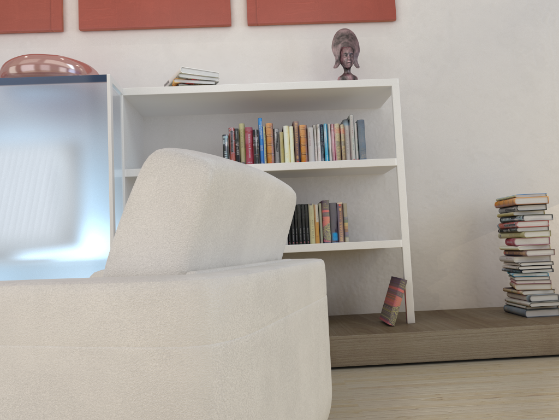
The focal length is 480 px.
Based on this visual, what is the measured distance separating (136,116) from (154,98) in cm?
27

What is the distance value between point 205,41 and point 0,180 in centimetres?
156

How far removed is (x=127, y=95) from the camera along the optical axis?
274 centimetres

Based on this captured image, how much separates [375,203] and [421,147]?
1.61 feet

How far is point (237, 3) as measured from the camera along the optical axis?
327 centimetres

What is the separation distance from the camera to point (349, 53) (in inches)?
116

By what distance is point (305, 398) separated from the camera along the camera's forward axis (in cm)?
121

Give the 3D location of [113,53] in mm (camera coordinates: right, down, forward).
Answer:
(-1103, -1038, 3223)

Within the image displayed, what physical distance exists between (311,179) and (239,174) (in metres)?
2.14

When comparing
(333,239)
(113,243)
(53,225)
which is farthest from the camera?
(333,239)

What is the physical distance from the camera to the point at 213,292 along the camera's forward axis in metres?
0.83

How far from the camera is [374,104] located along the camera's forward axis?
124 inches

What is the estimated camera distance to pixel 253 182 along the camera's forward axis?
1168 mm

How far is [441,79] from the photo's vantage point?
10.8ft

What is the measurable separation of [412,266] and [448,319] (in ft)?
1.58

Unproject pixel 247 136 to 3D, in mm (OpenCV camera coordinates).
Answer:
(-188, -423, 2808)

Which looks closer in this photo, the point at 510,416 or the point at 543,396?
the point at 510,416

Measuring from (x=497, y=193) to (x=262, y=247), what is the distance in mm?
2427

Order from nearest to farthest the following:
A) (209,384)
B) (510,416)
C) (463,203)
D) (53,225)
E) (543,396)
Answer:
(209,384) → (510,416) → (543,396) → (53,225) → (463,203)

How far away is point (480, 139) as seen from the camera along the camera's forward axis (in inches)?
128

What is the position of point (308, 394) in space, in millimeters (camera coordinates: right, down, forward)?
(73, 466, 1225)

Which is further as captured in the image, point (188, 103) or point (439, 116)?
point (439, 116)

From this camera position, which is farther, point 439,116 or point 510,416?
point 439,116
